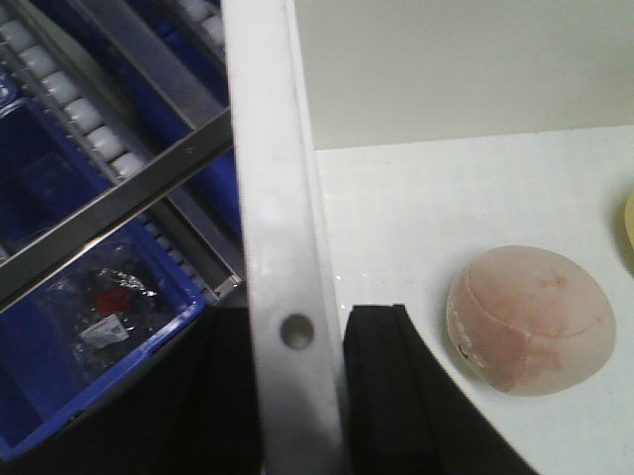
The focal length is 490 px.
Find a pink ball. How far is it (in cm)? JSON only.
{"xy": [530, 318], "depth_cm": 24.4}
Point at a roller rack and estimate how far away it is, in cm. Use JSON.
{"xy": [80, 109], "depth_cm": 48.6}
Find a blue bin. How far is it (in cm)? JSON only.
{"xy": [59, 346], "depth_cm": 85.4}
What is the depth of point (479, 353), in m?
0.259
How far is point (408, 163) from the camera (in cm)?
34.0
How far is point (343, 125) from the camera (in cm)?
30.6
